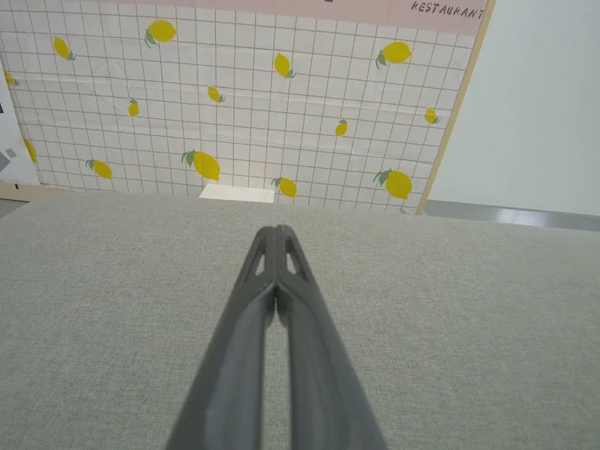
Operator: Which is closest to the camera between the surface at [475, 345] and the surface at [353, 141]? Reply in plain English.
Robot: The surface at [475, 345] is nearer the lens.
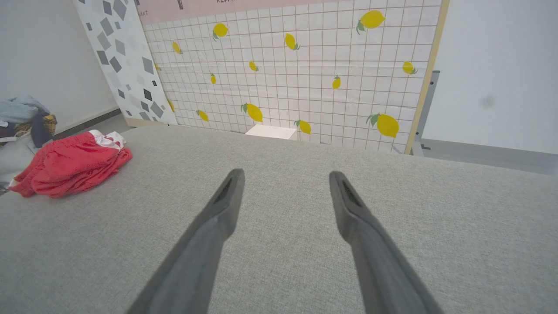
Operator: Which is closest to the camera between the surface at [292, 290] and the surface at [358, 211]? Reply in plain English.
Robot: The surface at [358, 211] is nearer the lens.
